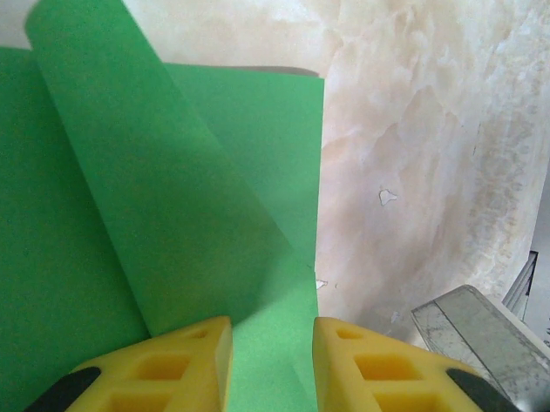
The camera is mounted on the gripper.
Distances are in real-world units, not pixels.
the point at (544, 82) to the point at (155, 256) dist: 16.1 in
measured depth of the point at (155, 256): 2.8 in
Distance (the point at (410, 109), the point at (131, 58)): 4.8 in
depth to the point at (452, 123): 7.3 in
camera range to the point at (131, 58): 2.4 in
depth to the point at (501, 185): 11.6 in
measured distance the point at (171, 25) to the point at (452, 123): 6.5 in
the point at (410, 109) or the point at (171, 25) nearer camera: the point at (171, 25)
